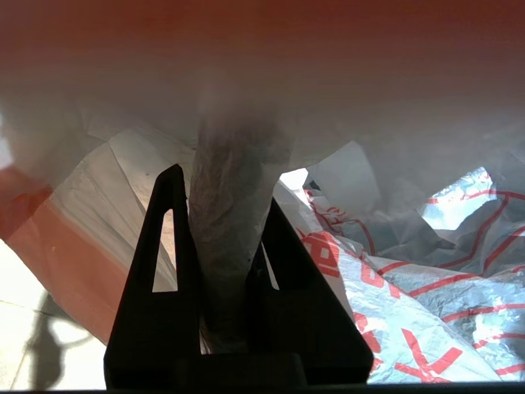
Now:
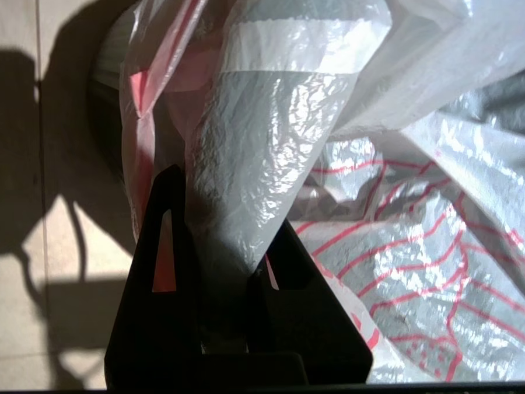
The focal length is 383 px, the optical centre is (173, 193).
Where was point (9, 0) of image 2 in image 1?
out of view
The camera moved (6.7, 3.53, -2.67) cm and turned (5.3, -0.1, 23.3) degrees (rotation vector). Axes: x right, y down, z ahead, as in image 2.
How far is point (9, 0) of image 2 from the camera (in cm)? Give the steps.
Same point in image 1: out of view, so can't triangulate
Depth by eye ~ 34.0 cm
